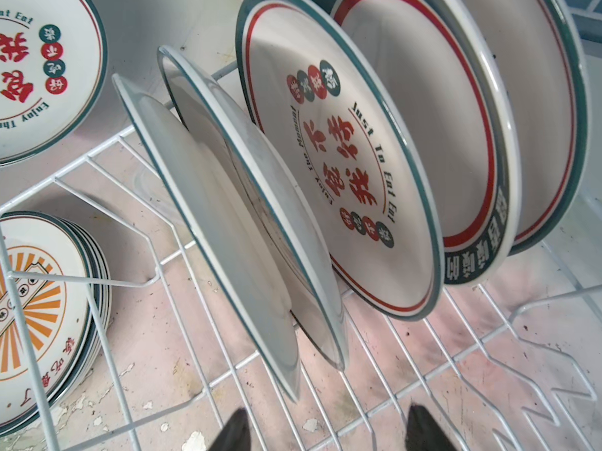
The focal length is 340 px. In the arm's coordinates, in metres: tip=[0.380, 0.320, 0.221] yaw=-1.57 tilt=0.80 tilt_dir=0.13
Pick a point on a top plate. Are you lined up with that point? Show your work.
Top plate: pixel (318, 99)
Spot straight below the gripper: (354, 376)
Offset right in the picture ≈ -0.007 m
Offset up in the picture ≈ 0.136 m
Picture right, in the arm's axes = (cos(yaw), sin(yaw)) = (cos(-1.57), sin(-1.57)) = (0.001, -1.000)
Picture up, in the arm's axes = (-sin(yaw), cos(yaw)) = (1.000, 0.001)
Move = offset right × picture right + offset up × picture up = -0.007 × (0.001, -1.000) + 0.136 × (1.000, 0.001) = (0.136, 0.007) m
Target = tip + move = (0.380, 0.320) + (0.136, 0.007) = (0.516, 0.327) m
Length of the move = √(0.136² + 0.007²) = 0.136 m
Lined up (within 0.02 m)? 0.136 ≥ 0.02, so no
